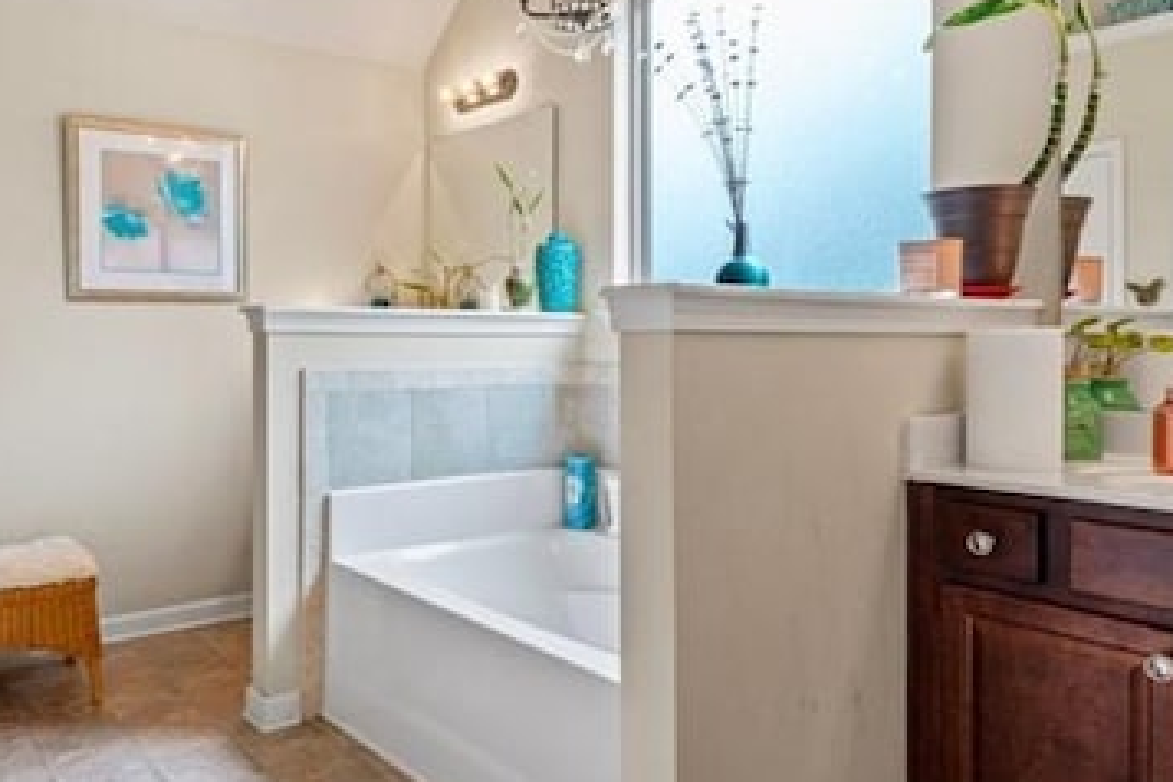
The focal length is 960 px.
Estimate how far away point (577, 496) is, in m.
3.332
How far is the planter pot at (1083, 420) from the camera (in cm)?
205.5
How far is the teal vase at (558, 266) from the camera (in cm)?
349.8
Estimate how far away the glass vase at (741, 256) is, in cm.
257.0
